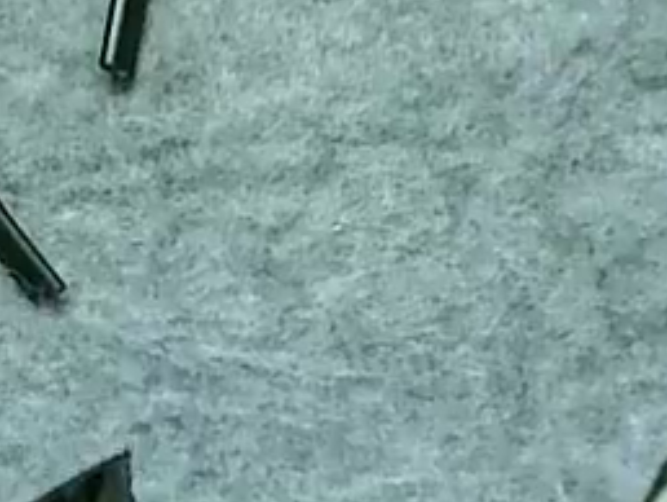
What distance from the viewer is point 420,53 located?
16.0 cm

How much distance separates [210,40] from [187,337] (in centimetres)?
4.0

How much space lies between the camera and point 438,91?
0.160m

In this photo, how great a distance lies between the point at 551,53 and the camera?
0.163m

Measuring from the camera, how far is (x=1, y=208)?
14.6 centimetres

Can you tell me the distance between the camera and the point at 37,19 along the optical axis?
0.153m

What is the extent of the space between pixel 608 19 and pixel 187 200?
6.2 cm

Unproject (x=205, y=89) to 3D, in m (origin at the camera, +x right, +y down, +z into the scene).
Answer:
(-0.017, -0.021, 0.155)

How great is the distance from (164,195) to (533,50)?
0.053 meters

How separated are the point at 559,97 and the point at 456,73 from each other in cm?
1.4

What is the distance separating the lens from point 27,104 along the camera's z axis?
0.151 meters

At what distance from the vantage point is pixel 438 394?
15.3 centimetres

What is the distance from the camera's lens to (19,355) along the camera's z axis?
0.146 m

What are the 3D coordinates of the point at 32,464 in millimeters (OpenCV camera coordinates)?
(-38, 27, 144)

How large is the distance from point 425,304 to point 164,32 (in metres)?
0.050

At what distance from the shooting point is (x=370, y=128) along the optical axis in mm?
158

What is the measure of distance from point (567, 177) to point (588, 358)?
0.024m

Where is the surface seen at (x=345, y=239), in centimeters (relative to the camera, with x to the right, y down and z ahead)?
(0.1, -0.2, 15.5)
